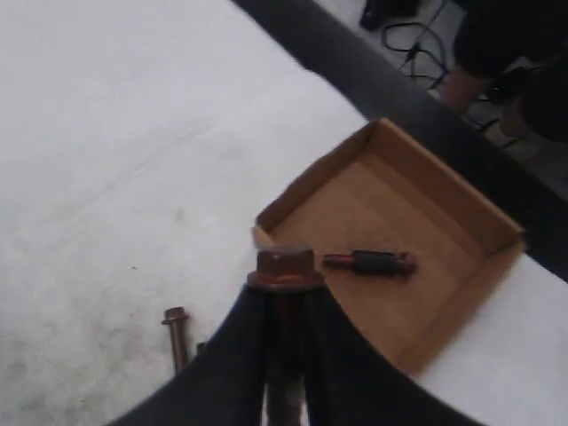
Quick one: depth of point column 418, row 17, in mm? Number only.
1494
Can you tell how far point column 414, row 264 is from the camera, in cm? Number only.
35.2
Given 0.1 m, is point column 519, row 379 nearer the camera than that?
no
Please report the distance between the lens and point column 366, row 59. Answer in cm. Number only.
45.9
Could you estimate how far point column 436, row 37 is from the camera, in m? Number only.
1.461
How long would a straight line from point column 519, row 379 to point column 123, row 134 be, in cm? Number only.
38.5
